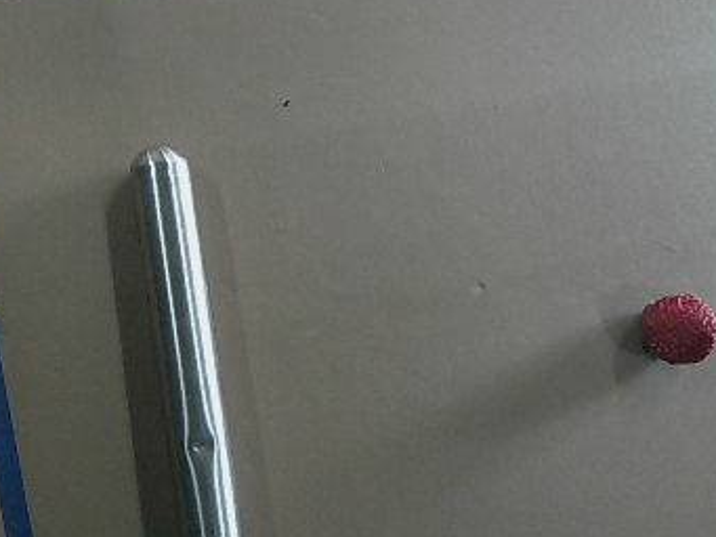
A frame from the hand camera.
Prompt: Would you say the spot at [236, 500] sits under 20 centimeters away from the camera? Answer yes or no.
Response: No.

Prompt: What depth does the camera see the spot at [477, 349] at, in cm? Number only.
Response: 42.5

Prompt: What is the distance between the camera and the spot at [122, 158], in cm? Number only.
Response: 39.1

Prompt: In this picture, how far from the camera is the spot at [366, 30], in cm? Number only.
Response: 41.9

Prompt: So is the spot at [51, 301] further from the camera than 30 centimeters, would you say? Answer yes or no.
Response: Yes.

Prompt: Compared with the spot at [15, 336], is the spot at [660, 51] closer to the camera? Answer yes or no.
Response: No.

